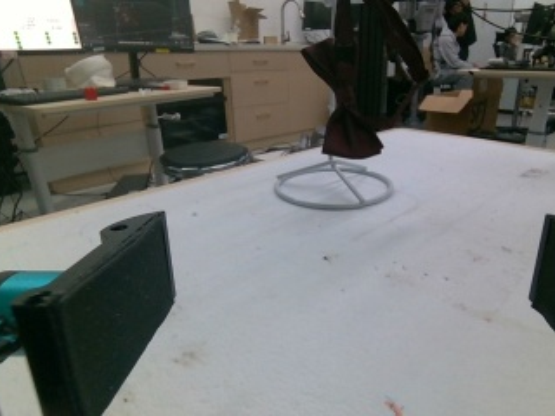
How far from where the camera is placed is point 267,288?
25.6cm

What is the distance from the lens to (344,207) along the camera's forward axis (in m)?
0.376

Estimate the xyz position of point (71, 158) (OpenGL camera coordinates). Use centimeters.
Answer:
(-87.8, 21.3, -170.9)

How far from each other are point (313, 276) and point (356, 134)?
0.135m

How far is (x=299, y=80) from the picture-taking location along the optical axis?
303.5 cm

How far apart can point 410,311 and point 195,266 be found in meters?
0.158

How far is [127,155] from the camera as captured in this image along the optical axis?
1.901 m

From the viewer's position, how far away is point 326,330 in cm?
21.5

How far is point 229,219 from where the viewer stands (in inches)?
14.48

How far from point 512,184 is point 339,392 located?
373 millimetres

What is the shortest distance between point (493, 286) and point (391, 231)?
0.336 feet

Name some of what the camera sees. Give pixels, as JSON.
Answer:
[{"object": "tie", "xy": [349, 122]}]

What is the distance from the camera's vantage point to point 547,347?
0.620 ft

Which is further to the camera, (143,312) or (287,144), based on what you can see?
(287,144)

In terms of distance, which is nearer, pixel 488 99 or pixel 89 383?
pixel 89 383

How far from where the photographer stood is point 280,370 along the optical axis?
190 mm

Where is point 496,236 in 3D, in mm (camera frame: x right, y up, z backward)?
(190, -25, -308)

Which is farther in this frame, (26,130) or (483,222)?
(26,130)
